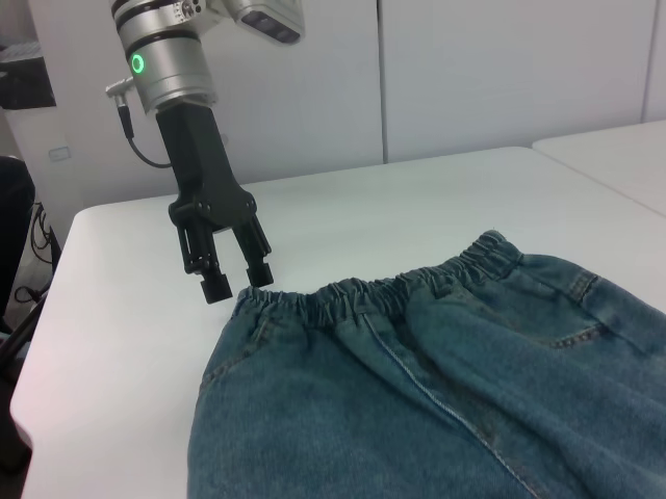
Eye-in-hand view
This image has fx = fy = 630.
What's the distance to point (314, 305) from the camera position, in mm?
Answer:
about 470 millimeters
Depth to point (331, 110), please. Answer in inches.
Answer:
about 31.8 inches
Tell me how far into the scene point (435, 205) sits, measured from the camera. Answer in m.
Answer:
about 0.696 meters
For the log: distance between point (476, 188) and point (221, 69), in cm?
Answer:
about 33.4 centimeters
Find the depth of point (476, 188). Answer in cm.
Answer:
about 73.0 centimeters
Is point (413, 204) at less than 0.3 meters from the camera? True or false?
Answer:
false
